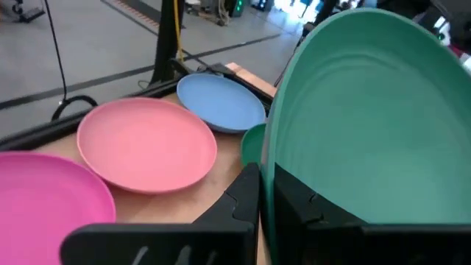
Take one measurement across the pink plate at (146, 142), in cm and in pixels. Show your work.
Real size ≈ 19.3 cm
Opposite edges: (78, 145), (215, 145)
Size in the image = 215 - 78 = 137 px
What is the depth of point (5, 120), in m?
1.327
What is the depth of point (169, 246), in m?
0.035
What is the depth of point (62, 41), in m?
2.171
